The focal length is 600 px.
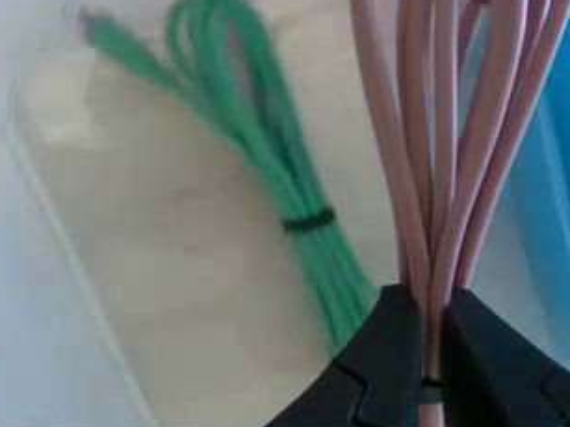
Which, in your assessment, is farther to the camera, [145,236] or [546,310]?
[546,310]

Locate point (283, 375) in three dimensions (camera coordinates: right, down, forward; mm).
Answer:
(0, 54, 200)

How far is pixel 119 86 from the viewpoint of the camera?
0.174 meters

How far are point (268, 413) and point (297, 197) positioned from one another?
0.074 m

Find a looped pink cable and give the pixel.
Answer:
(459, 75)

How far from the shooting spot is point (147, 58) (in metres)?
0.173

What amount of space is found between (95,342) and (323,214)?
0.077 m

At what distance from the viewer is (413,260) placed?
3.80 inches

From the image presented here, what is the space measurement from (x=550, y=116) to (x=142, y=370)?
0.506 feet

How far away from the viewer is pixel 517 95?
9.1 cm

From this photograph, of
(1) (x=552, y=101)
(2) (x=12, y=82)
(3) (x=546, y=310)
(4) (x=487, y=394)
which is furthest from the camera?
(3) (x=546, y=310)

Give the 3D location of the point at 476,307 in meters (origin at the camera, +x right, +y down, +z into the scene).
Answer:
(0.031, 0.015, 0.093)

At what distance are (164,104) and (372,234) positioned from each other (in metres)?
0.077

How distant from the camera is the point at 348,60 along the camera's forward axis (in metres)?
0.187

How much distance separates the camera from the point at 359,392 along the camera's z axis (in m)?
0.067

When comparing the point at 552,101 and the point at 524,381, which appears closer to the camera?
the point at 524,381

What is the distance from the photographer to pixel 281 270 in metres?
0.194

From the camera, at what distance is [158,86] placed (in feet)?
0.577
